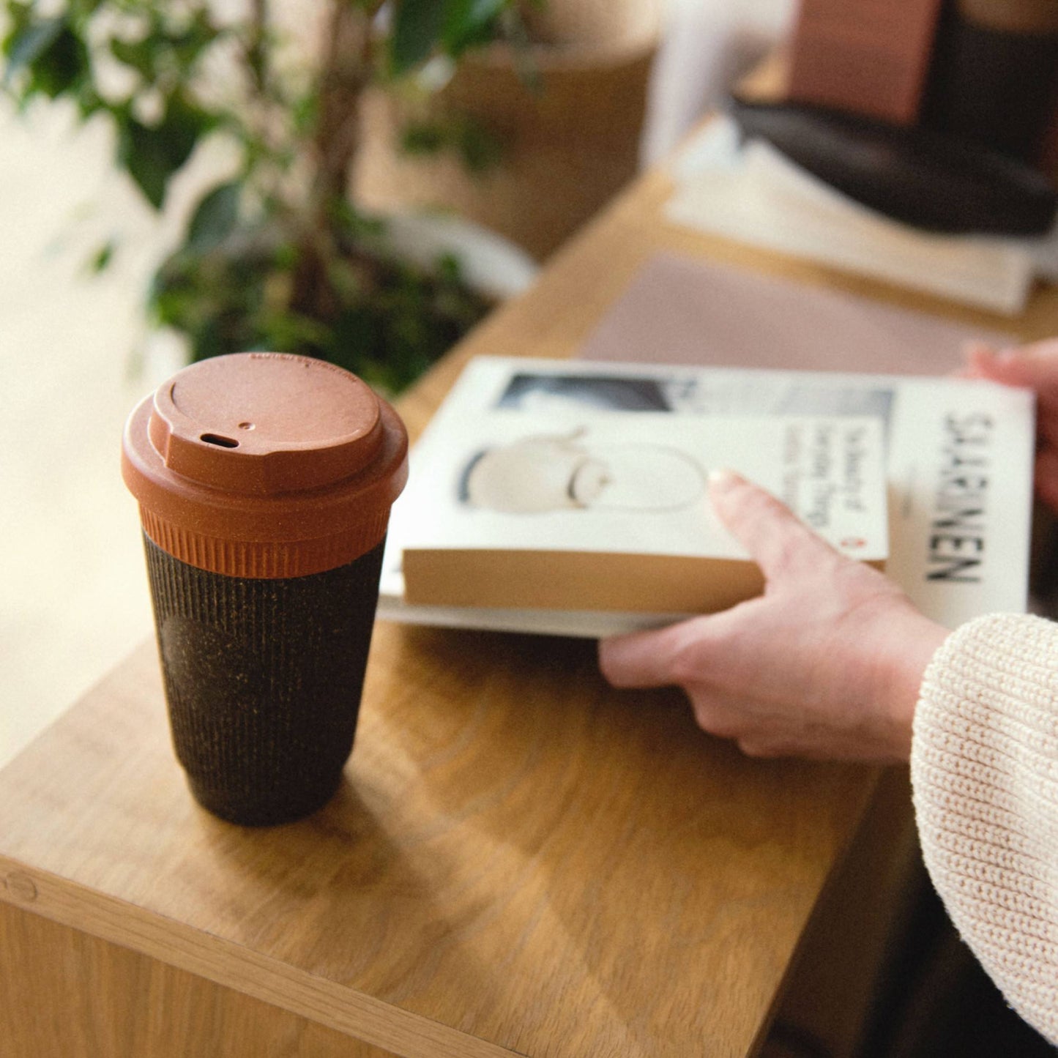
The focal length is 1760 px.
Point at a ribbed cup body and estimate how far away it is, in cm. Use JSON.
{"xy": [263, 682], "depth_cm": 60.3}
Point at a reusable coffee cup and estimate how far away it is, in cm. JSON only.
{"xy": [264, 568], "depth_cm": 56.7}
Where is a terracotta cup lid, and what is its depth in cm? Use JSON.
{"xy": [266, 465], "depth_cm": 55.2}
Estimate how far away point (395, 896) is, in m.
0.642
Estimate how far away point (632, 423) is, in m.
0.777
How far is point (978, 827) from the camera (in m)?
0.616
